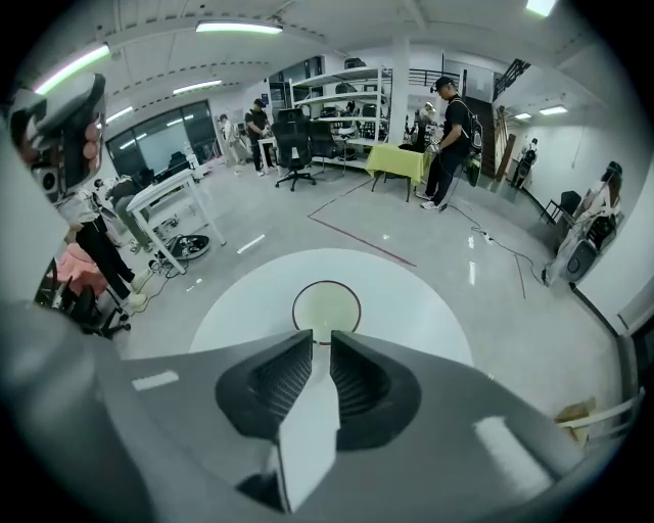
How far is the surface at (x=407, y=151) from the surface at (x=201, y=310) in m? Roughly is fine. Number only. 2.7
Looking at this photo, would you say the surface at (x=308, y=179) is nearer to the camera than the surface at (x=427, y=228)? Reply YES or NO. NO.
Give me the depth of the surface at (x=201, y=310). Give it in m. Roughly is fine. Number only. 1.0
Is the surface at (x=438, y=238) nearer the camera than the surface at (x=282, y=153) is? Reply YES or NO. YES.
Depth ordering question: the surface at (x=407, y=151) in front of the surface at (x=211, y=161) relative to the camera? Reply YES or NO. YES.
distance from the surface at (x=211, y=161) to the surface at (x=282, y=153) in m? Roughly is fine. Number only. 4.8
